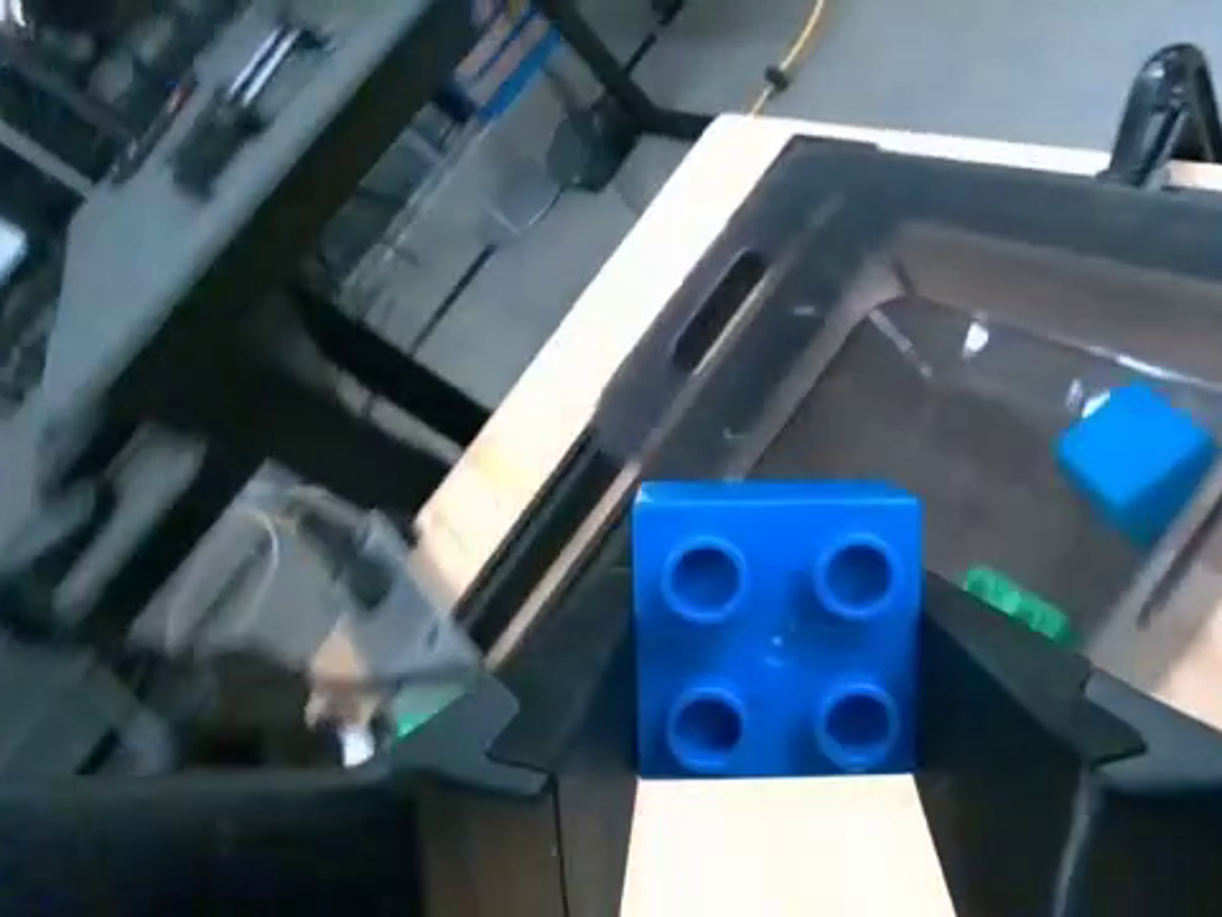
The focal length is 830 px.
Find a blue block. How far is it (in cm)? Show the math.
Position in the image: (775, 564)
Edge pixels: (635, 629), (917, 629)
Apparent size = 917 - 635 = 282 px
True size ≈ 3.1 cm
Distance from the camera = focal length * true size / apparent size = 830 * 3.1 / 282 = 9.1 cm
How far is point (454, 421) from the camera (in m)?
1.24
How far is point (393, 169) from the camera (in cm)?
308.7
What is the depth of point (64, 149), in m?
2.28
